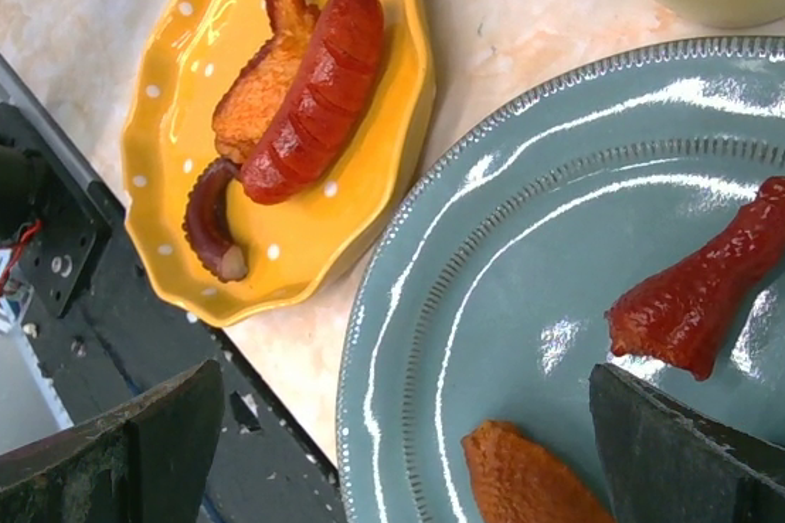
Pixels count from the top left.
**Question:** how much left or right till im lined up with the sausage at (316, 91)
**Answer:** left: 36 millimeters

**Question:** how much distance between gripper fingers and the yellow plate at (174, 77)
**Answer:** 261 millimeters

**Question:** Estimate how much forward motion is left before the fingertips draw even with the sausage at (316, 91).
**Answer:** 131 millimeters

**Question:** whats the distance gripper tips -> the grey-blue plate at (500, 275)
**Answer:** 73 millimeters

